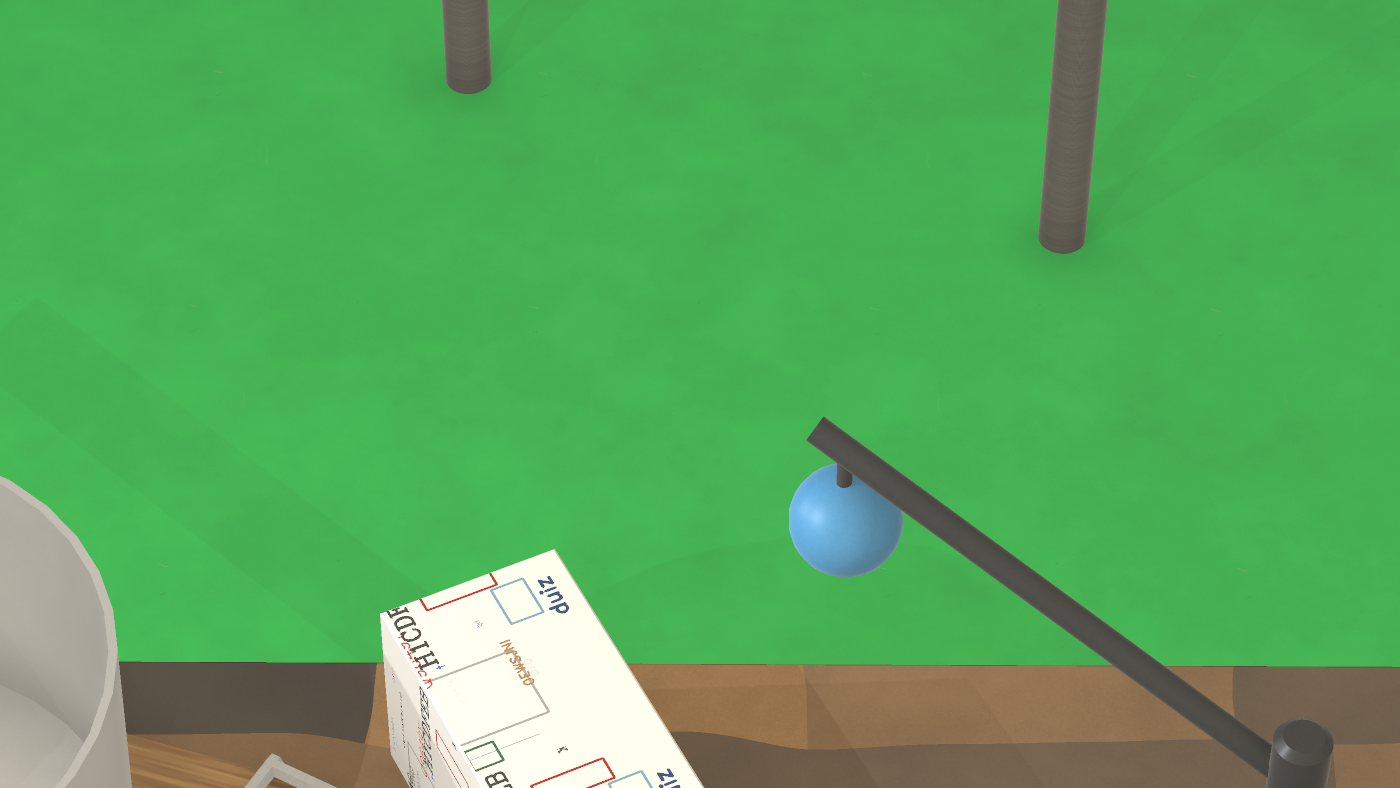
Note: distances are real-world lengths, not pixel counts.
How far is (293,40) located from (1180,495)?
25.17 inches

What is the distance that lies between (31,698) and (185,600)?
34.79 inches

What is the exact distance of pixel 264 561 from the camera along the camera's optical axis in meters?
2.47

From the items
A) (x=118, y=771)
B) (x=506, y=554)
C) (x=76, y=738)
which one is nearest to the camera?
(x=118, y=771)

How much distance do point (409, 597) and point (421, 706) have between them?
0.96m

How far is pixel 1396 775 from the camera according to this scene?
1.56 meters

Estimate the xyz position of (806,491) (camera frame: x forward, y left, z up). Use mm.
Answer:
(1027, -24, -22)

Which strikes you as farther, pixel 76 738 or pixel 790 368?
pixel 790 368

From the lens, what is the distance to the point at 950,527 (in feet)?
3.32

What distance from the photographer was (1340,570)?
2470mm

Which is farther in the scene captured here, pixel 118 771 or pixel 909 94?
pixel 909 94

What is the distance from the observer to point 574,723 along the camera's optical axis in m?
1.47

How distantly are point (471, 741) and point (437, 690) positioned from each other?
0.03 metres

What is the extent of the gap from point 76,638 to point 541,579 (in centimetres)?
15.9

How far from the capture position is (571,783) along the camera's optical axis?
145.3cm

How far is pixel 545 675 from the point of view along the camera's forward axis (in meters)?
1.48

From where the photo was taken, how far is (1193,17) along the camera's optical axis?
9.103 ft

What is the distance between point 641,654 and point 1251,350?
16.43 inches

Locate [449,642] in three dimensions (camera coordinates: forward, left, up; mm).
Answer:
(1494, 84, -83)

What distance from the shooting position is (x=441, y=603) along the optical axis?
59.25 inches

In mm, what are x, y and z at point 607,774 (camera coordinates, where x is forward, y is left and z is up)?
(1456, 30, -124)

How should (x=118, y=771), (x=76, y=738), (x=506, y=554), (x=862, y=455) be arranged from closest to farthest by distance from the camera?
(x=862, y=455)
(x=118, y=771)
(x=76, y=738)
(x=506, y=554)

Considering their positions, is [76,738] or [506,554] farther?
[506,554]
